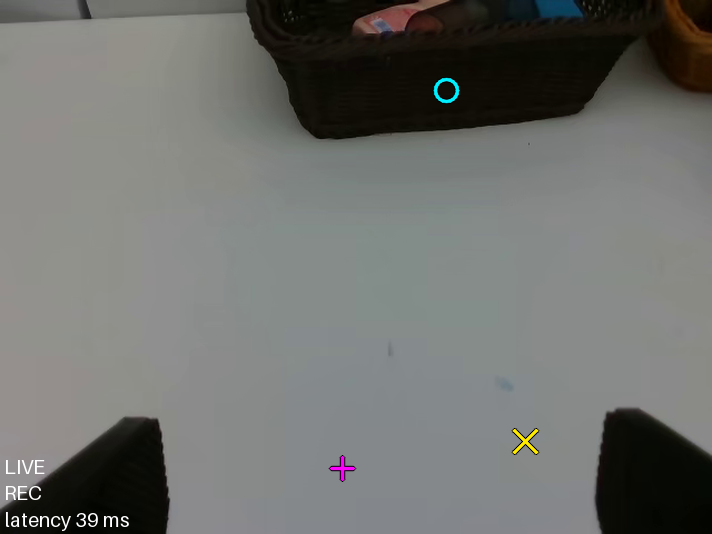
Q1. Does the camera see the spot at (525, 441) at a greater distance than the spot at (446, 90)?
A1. No

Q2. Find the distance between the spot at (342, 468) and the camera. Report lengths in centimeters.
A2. Roughly 37.4 cm

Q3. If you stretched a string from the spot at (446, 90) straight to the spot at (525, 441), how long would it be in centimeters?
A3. Roughly 25.8 cm

